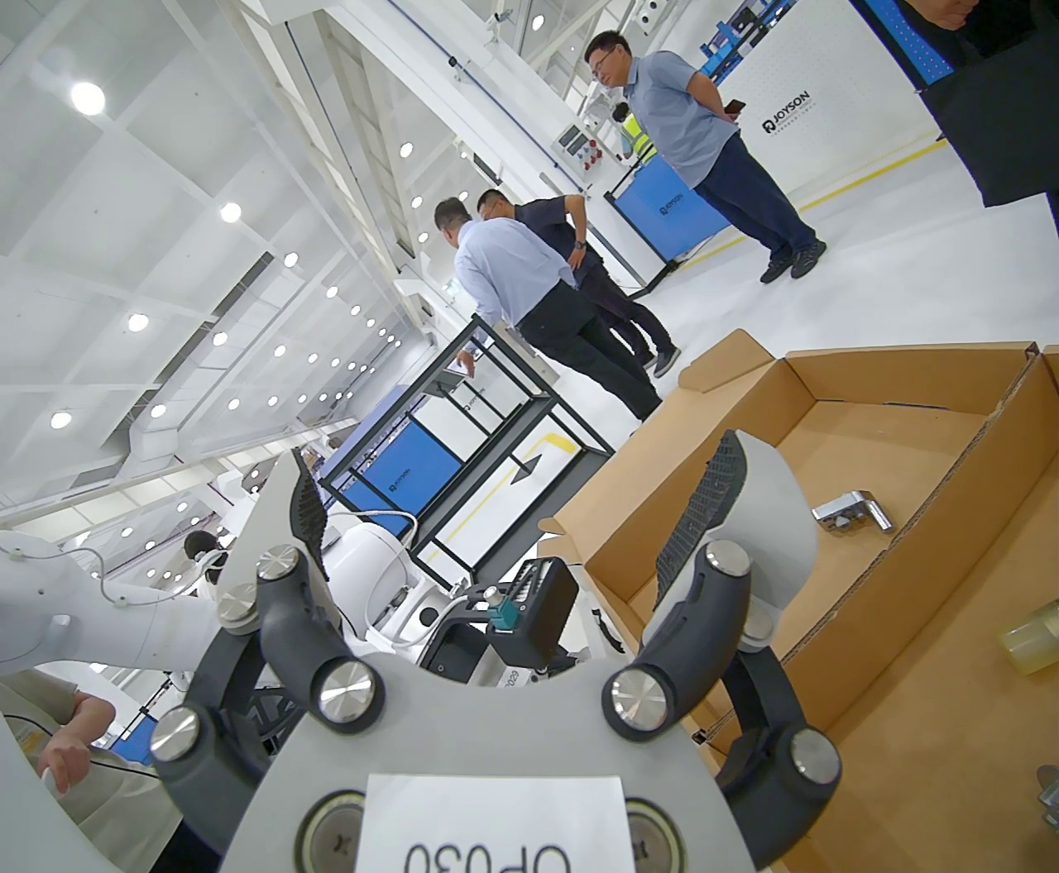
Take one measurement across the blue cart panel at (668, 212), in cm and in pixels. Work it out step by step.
Real size ≈ 95.4 cm
Opposite edges: (635, 176), (699, 245)
Size in pixels = √((699 − 635)² + (245 − 176)²) = 94 px
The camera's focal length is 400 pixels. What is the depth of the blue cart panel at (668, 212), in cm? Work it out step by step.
Distance = focal length × real size ÷ size in pixels = 400 × 95.4 ÷ 94 = 406.0 cm
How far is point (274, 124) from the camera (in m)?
3.428
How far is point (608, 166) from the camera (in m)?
3.968
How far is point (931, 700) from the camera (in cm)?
19.6
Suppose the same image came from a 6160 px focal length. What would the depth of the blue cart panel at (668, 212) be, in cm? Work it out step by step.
Distance = focal length × real size ÷ size in pixels = 6160 × 95.4 ÷ 94 = 6251.7 cm
